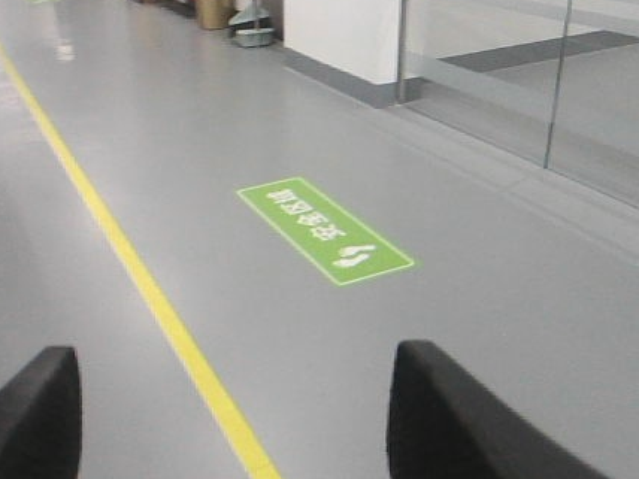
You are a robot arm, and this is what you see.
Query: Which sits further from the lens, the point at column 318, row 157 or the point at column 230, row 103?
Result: the point at column 230, row 103
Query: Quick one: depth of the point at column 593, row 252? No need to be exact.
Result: 2.3 meters
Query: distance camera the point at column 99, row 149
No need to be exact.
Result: 3.0 meters
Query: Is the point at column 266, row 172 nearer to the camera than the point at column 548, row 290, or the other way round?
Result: the point at column 548, row 290
